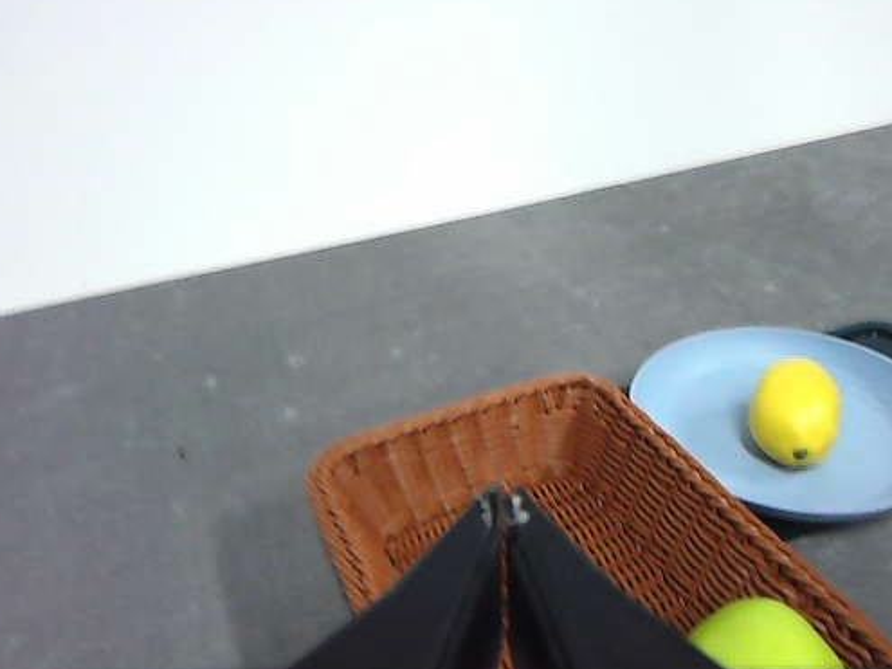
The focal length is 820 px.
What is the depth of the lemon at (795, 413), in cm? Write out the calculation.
Physical size ≈ 7.1 cm
Edges: (779, 463), (813, 362)
Size in the image = √((813 − 779)² + (463 − 362)²) = 107 px
Depth = focal length × physical size ÷ size in the image = 820 × 7.1 ÷ 107 = 54.4 cm
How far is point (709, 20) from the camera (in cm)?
86.2
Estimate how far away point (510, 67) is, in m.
0.805
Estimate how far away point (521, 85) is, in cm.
81.9
